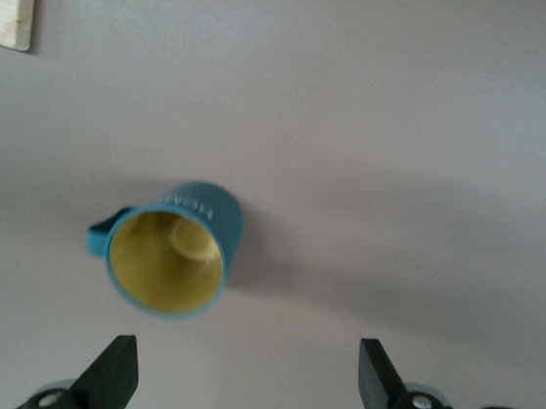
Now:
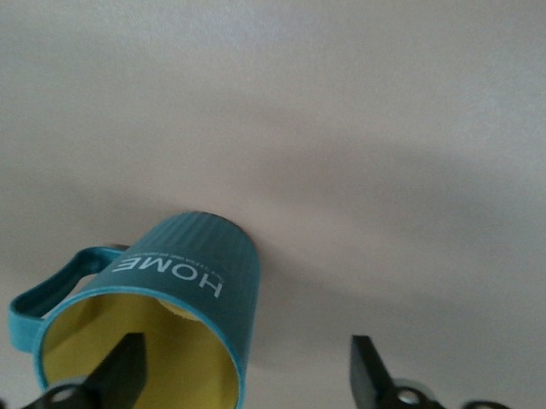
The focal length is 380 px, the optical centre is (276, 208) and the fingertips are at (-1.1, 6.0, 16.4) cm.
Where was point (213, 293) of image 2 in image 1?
[207, 217]
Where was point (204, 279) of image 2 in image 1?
[201, 208]
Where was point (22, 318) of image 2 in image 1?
[95, 233]
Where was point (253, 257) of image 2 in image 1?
[237, 211]
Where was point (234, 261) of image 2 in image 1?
[222, 207]
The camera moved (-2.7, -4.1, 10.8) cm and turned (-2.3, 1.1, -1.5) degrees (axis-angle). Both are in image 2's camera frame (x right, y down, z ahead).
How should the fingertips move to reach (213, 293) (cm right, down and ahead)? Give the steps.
Same point in image 1: (207, 217)
Lens distortion: small
Corrected for the turn = (207, 217) rotated by (2.3, -1.1, 1.5) degrees = (199, 200)
Shift in y = 200 - 293 = -93 px
Pixels from centre = 200 - 208 = -8 px
Depth = (focal length · move down - pixels from centre · move ahead) / shift = (380 · (-4.1) - (-8) · 10.8) / (-93) = (-1558 - (-86.4)) / (-93) = -1471.6 / (-93) = 15.8 cm
Right of the camera = (x - centre x) · depth / focal length = (213 - 276) · 15.8 / 380 = -2.6 cm
Down from the camera = (y - centre y) · depth / focal length = (293 - 208) · 15.8 / 380 = 3.5 cm
Offset = (right, down, depth) - fingertips = (-2.6, 3.5, 15.8) - (-1.1, 6.0, 16.4) = (-1.5, -2.5, -0.6) cm
Between the fingers? no
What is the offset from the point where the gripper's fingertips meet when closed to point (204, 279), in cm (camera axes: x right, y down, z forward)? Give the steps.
Same point in image 1: (201, 208)
Lens distortion: small
Corrected for the turn = (201, 208) rotated by (2.3, -1.1, 1.5) degrees = (194, 191)
Shift in y = 191 - 279 = -88 px
Pixels from centre = 191 - 208 = -17 px
Depth = (focal length · move down - pixels from centre · move ahead) / shift = (380 · (-4.1) - (-17) · 10.8) / (-88) = (-1558 - (-183.6)) / (-88) = -1374.4 / (-88) = 15.6 cm
Right of the camera = (x - centre x) · depth / focal length = (204 - 276) · 15.6 / 380 = -3.0 cm
Down from the camera = (y - centre y) · depth / focal length = (279 - 208) · 15.6 / 380 = 2.9 cm
Offset = (right, down, depth) - fingertips = (-3.0, 2.9, 15.6) - (-1.1, 6.0, 16.4) = (-1.9, -3.1, -0.8) cm
Between the fingers? no
